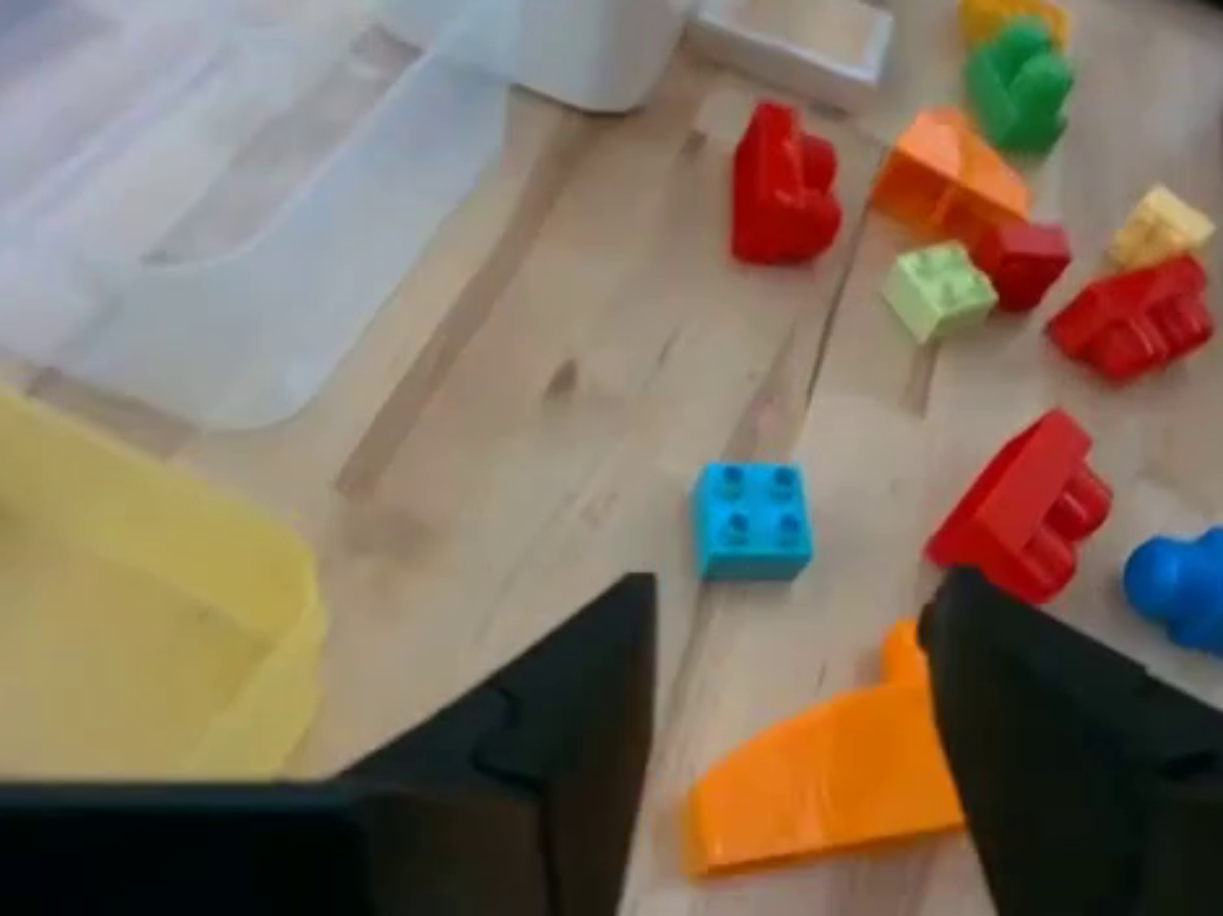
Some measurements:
The small blue square block seen at column 753, row 516 width? approx. 3.5 cm
Is the small blue square block seen at column 753, row 516 nearer to the camera than the orange wedge block seen at column 833, row 766, or the other way round? the orange wedge block
